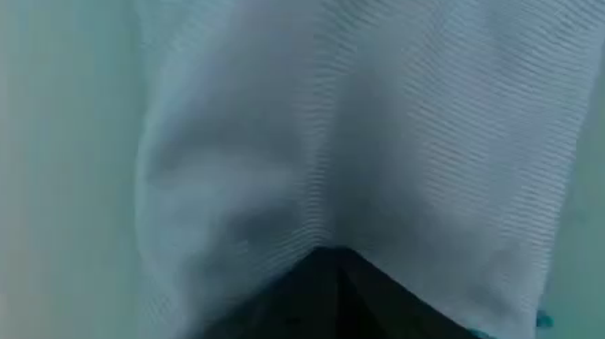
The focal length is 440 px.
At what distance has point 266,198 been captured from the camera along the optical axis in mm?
105

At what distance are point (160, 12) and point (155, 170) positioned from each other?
0.03m

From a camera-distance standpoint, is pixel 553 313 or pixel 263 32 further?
pixel 553 313

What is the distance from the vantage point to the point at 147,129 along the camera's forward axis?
0.10 meters

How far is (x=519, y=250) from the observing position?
11.4cm

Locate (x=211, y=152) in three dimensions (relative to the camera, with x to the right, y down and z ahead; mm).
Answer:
(-21, -4, 101)

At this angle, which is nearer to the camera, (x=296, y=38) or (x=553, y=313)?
(x=296, y=38)

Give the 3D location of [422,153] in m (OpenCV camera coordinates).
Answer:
(0.028, -0.004, 0.105)

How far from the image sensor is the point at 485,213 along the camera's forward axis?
4.28 inches

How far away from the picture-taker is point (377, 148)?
0.11 metres

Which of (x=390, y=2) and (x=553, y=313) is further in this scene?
(x=553, y=313)

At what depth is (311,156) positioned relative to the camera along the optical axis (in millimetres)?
106

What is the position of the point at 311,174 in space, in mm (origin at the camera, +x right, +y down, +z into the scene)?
(2, 1, 107)

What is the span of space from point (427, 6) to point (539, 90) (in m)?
0.03

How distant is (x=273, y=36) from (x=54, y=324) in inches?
3.72

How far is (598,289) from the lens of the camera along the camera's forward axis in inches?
4.82

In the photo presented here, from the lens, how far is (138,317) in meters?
0.12

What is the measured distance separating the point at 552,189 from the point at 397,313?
0.07m

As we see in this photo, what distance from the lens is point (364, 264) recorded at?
93 mm

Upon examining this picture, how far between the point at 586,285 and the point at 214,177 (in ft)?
0.35
